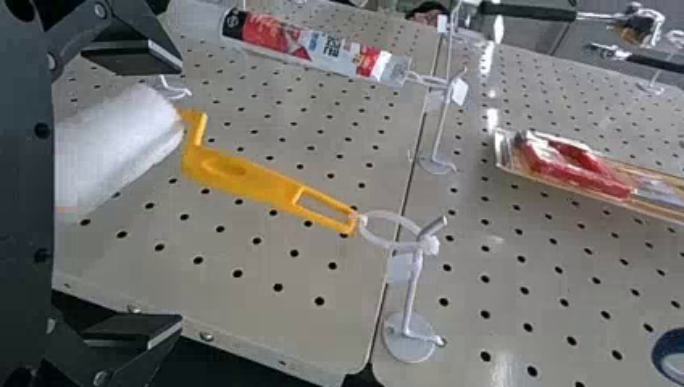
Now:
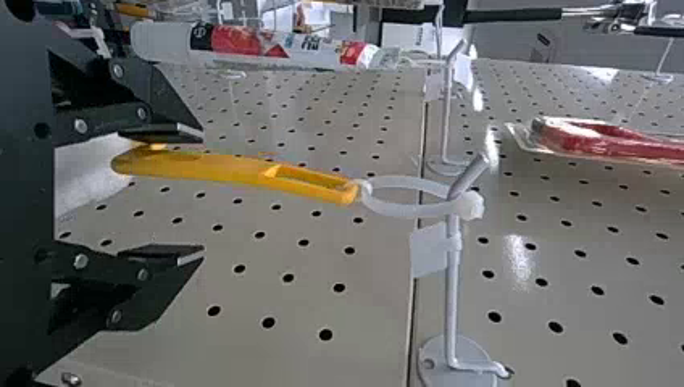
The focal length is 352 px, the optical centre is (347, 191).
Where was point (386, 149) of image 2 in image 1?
[386, 140]
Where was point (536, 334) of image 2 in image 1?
[470, 318]
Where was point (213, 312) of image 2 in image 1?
[237, 274]
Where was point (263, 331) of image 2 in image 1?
[273, 294]
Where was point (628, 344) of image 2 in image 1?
[532, 332]
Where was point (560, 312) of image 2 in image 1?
[492, 303]
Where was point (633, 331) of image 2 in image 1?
[538, 323]
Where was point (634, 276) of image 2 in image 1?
[555, 282]
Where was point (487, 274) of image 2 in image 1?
[446, 268]
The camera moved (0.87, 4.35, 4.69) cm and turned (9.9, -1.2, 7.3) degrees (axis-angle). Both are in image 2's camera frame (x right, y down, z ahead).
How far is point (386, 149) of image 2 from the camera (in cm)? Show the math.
Same point in image 1: (386, 140)
Lens distortion: small
With the camera's turn undone = (386, 140) rotated by (-9.9, 1.2, -7.3) degrees = (390, 196)
Parallax in y = 196 - 149 = 47 px
Pixels from centre = 196 - 191 = 5 px
Depth = (focal length * move down - pixels from centre * move ahead) / parallax = (352 * 4.35 - 5 * 4.69) / 47 = (1531.2 - 23.45) / 47 = 1507.75 / 47 = 32.1 cm
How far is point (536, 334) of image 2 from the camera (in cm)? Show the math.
Same point in image 1: (470, 318)
Lens distortion: small
With the camera's turn undone = (470, 318) rotated by (-9.9, 1.2, -7.3) degrees = (509, 374)
Parallax in y = 374 - 334 = 40 px
Pixels from centre = 374 - 191 = 183 px
Depth = (focal length * move down - pixels from centre * move ahead) / parallax = (352 * 4.35 - 183 * 4.69) / 40 = (1531.2 - 858.27) / 40 = 672.93 / 40 = 16.8 cm
